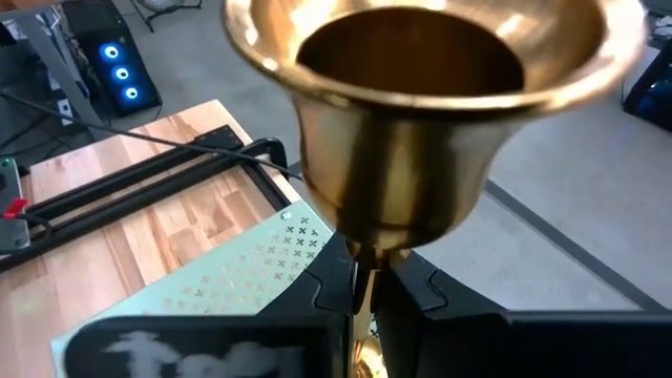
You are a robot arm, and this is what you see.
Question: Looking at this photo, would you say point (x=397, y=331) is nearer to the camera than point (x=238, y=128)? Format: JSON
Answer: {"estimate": true}

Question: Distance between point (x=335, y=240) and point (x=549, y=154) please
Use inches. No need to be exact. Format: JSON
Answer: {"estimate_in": 82}

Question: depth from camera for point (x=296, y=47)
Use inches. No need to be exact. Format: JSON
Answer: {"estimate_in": 3}

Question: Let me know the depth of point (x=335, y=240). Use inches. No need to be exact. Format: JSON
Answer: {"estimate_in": 4}

